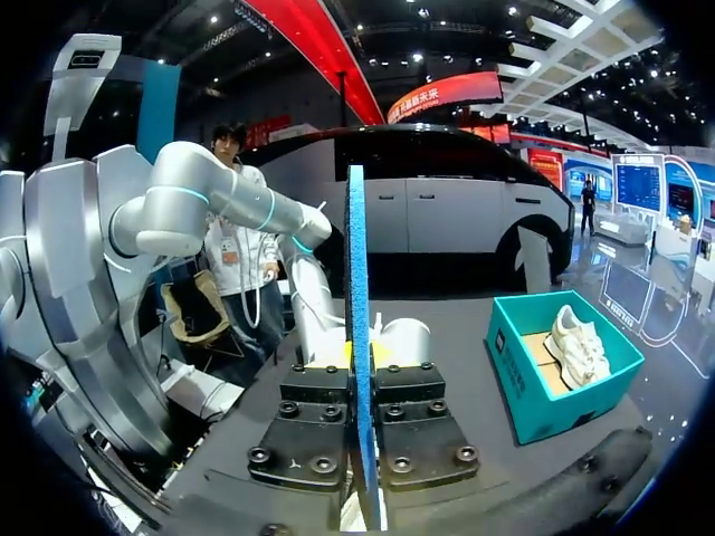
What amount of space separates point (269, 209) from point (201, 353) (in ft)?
6.02

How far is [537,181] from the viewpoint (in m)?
1.97

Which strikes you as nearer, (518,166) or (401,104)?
(518,166)

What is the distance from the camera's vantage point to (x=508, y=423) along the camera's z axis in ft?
1.04

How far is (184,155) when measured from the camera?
270 mm

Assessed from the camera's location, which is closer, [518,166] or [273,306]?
[273,306]

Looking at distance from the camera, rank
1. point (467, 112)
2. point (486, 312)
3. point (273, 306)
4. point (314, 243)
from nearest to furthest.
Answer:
point (314, 243) < point (486, 312) < point (273, 306) < point (467, 112)

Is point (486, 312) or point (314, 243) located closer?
point (314, 243)

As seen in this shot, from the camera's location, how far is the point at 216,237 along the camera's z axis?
111.3 cm

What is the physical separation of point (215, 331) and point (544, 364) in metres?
2.01

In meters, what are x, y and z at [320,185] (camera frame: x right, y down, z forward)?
(-0.444, -0.800, 2.525)

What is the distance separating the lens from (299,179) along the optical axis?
2.54 meters

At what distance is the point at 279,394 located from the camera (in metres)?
0.47

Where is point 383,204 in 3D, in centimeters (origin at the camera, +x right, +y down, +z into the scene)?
(24.7, -55.2, 241.7)

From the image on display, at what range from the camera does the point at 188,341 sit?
1.34 metres

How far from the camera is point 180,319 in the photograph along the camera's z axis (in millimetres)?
1516

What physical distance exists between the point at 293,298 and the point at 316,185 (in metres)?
2.22

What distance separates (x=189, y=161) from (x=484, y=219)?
2518 millimetres

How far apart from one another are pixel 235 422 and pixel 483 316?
0.80 m

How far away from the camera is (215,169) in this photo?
0.33 meters

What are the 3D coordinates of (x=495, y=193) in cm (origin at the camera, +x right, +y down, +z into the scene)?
(141.1, -66.9, 211.6)

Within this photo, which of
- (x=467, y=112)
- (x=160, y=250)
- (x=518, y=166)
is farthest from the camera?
(x=467, y=112)

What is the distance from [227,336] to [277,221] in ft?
5.70
